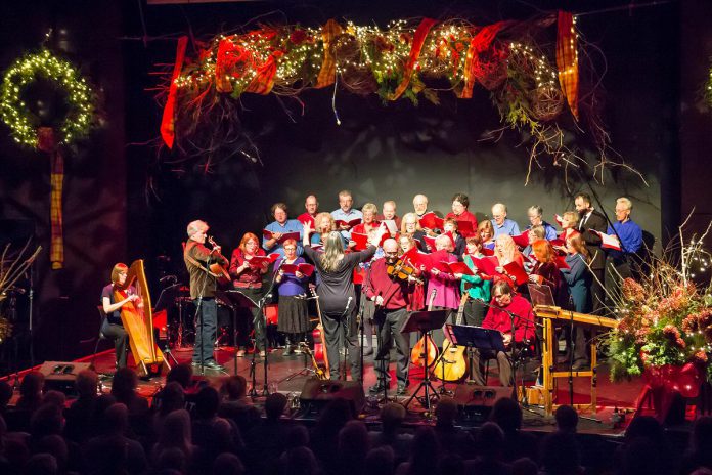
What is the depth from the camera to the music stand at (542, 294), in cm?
857.8
